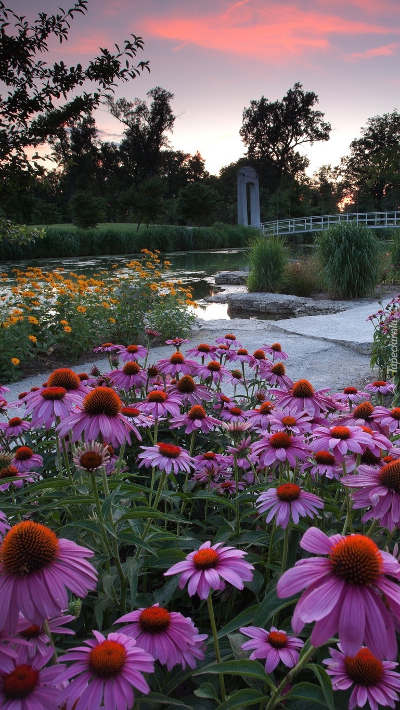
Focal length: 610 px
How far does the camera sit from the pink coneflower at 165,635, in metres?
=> 0.614
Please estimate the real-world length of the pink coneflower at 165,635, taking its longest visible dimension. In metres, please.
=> 0.090
